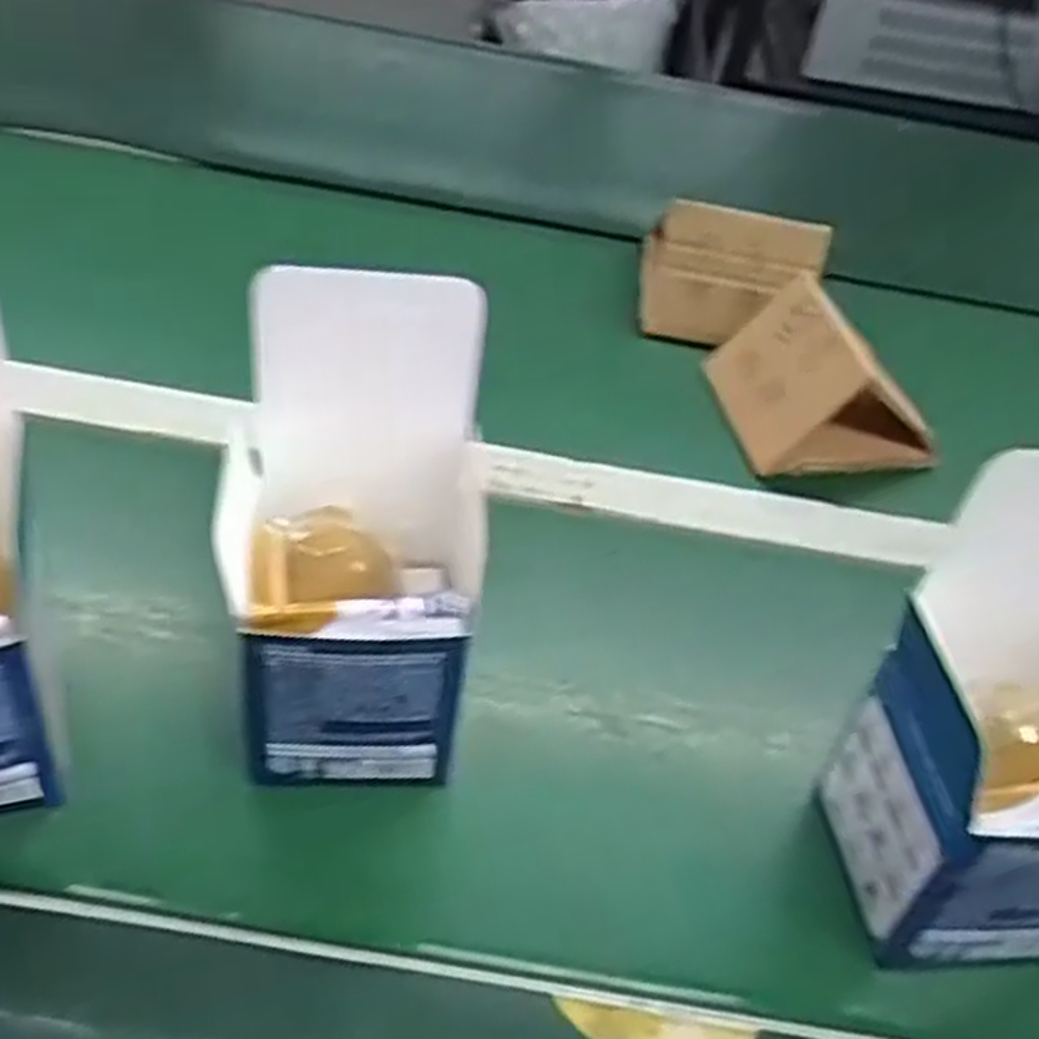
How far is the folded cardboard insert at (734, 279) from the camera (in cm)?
70.0
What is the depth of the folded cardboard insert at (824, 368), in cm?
64.9
